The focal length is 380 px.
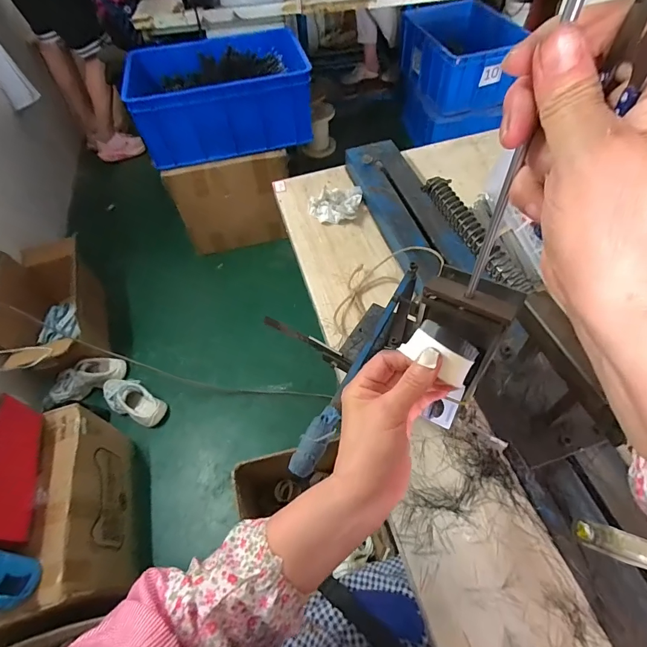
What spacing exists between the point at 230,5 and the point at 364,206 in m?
1.09

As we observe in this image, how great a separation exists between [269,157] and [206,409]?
878 mm

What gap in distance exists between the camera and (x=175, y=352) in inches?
52.63

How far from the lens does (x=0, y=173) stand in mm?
1305

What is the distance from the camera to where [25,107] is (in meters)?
1.38

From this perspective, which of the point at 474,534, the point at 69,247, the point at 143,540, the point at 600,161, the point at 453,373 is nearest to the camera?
the point at 600,161

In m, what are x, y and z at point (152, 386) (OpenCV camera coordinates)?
(-0.580, 0.214, 1.286)

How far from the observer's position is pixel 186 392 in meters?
1.28

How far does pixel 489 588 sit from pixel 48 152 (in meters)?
2.00

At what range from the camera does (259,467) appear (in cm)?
88.2

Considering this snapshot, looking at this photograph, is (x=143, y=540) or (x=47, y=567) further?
(x=143, y=540)

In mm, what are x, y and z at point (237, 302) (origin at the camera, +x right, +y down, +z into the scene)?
(-320, -77, 1407)

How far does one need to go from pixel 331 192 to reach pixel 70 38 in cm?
164.8

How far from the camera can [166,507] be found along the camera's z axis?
1.09 m

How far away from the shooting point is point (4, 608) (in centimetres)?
70.7

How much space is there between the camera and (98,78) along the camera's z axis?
1.64 metres

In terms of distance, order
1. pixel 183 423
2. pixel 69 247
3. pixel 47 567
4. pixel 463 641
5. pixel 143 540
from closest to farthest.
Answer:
pixel 463 641 < pixel 47 567 < pixel 143 540 < pixel 183 423 < pixel 69 247

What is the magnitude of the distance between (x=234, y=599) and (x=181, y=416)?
1059mm

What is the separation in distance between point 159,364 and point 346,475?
119.6 cm

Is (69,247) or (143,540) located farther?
(69,247)

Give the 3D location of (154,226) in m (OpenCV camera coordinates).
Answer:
(-0.818, -0.468, 1.828)

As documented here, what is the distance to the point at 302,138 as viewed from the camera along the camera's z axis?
127.0 centimetres
